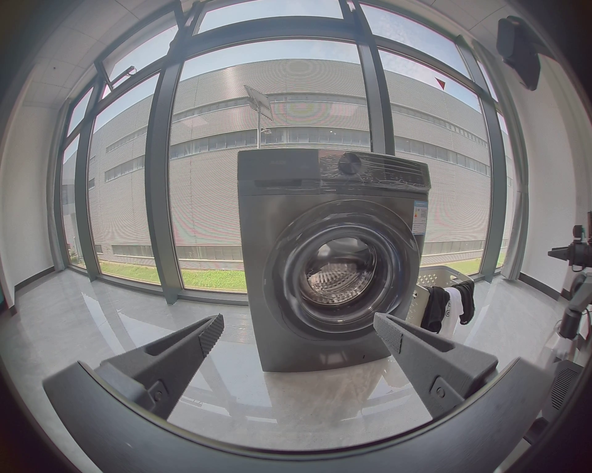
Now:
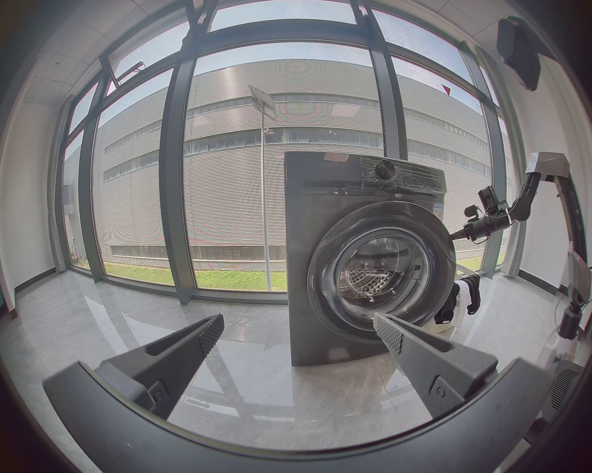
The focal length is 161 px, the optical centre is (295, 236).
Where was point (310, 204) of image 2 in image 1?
[265, 203]
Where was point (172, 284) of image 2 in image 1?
[159, 283]
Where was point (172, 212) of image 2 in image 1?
[158, 213]
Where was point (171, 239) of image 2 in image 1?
[156, 239]
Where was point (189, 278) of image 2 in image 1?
[175, 277]
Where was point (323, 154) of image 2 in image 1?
[279, 150]
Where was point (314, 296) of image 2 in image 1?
[273, 299]
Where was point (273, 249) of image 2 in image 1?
hidden
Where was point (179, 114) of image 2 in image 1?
[165, 117]
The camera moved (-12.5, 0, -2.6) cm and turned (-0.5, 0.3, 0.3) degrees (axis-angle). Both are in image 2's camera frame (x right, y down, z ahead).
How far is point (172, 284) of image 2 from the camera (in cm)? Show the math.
In image 1: (159, 283)
Lens distortion: too large to triangulate
Depth by eye ≈ 111.6 cm
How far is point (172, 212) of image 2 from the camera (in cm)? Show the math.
In image 1: (158, 213)
Lens distortion: too large to triangulate
Depth by eye ≈ 91.2 cm
